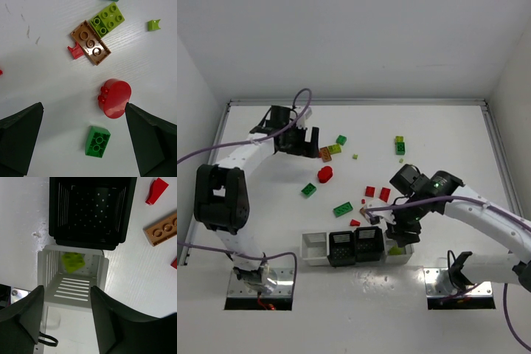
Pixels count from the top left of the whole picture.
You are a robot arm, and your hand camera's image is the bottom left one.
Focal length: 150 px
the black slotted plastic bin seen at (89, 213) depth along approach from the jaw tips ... 6.0 inches
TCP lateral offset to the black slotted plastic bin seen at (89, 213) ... right by 1.5 inches
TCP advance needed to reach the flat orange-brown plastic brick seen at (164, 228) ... 4.7 inches
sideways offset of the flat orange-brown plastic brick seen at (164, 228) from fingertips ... right by 6.2 inches
